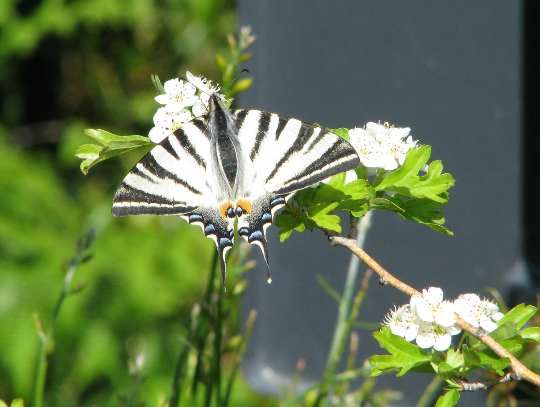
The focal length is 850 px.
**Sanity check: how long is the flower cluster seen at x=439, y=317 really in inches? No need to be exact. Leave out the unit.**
1

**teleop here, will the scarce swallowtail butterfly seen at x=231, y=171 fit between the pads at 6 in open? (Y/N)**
Y.

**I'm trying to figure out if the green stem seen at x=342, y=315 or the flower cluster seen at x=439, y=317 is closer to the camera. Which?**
flower cluster

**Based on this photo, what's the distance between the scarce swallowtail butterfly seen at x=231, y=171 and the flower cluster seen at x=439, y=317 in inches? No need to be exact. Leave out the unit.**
3

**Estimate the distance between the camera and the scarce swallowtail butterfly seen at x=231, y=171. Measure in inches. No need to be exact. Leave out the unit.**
10

